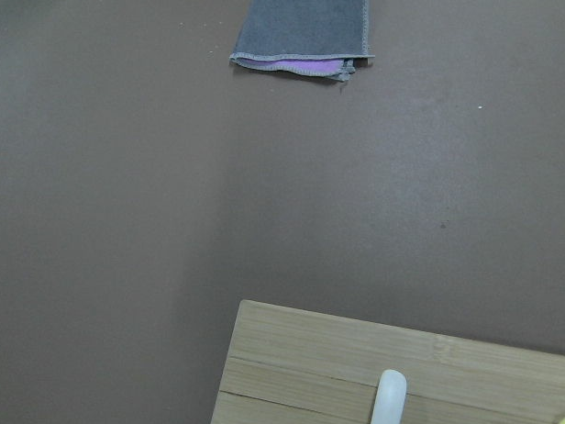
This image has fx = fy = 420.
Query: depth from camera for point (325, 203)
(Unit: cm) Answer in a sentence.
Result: It's roughly 35.5 cm from the lens.
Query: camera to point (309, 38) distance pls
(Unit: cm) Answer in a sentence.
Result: Its depth is about 42.1 cm.
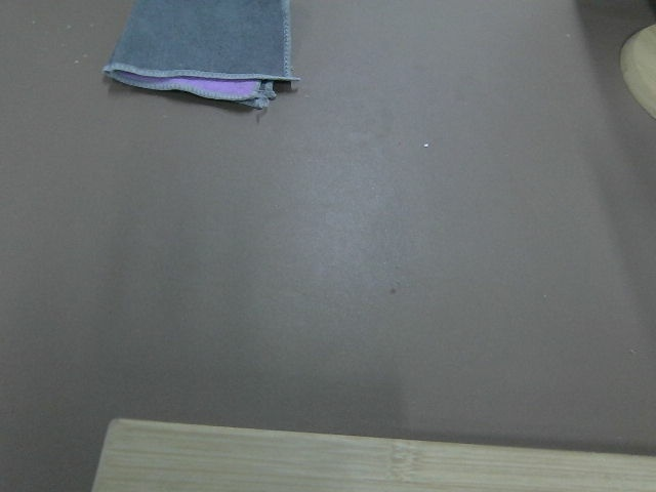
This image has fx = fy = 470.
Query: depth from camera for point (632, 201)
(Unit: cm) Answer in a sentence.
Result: It's roughly 35.2 cm from the lens.
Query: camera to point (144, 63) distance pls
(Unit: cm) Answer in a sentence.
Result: Its depth is about 34.6 cm.
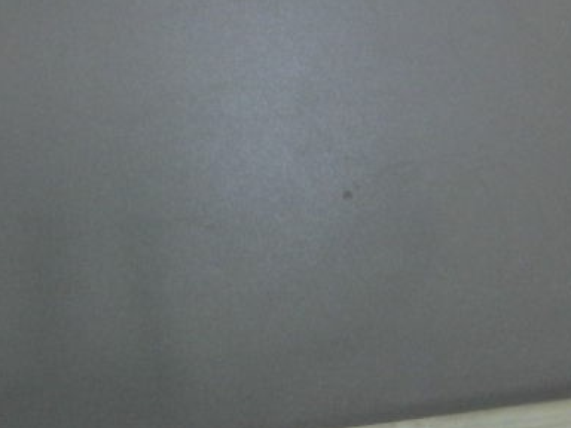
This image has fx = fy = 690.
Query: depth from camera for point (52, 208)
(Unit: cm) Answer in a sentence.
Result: It's roughly 26.3 cm from the lens.
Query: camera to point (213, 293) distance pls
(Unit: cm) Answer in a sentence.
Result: Its depth is about 25.2 cm.
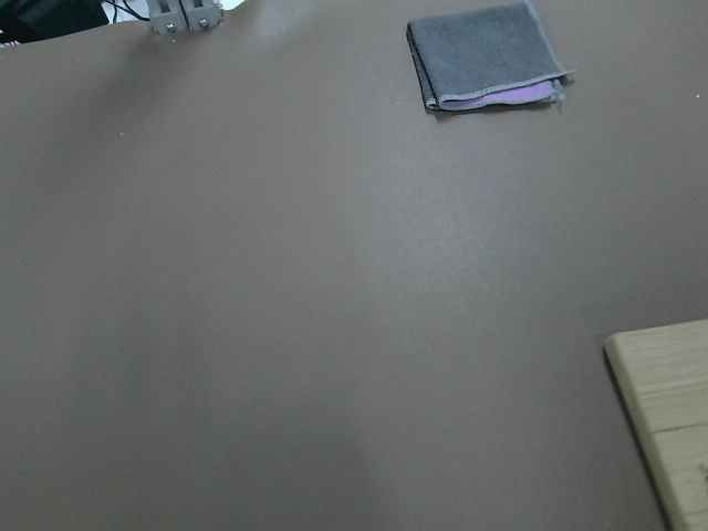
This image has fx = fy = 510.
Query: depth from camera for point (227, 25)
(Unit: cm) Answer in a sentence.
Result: It's roughly 53.4 cm from the lens.
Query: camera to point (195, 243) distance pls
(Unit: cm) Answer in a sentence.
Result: Its depth is about 40.2 cm.
